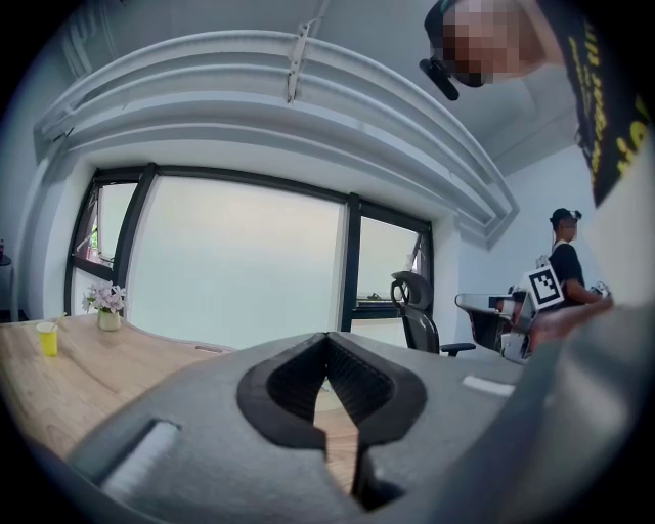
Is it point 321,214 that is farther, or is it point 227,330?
point 321,214

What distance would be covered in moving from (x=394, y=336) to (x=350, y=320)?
1.682 feet

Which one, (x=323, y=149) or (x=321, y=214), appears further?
(x=321, y=214)

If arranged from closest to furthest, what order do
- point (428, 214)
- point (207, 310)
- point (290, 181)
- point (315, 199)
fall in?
point (207, 310), point (290, 181), point (315, 199), point (428, 214)

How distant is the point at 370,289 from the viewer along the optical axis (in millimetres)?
1253

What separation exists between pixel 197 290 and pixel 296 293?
0.666 m

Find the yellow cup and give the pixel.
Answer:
(46, 338)

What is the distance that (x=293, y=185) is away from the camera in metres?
1.057

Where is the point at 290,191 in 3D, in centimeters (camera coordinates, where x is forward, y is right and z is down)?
(110.0, -28.0, -51.7)

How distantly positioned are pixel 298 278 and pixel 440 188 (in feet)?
4.968

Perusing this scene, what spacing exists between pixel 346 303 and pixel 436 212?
117.8cm

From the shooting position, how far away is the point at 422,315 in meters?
0.444

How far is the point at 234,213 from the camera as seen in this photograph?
0.963 metres

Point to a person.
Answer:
[561, 256]

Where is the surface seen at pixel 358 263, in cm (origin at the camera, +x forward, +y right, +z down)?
(109.0, 22.6, 2.6)

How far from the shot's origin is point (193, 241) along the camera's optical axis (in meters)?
0.848

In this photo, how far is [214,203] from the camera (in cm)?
92.0

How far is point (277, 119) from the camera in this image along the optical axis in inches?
29.45

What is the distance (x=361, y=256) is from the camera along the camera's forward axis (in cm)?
124.5
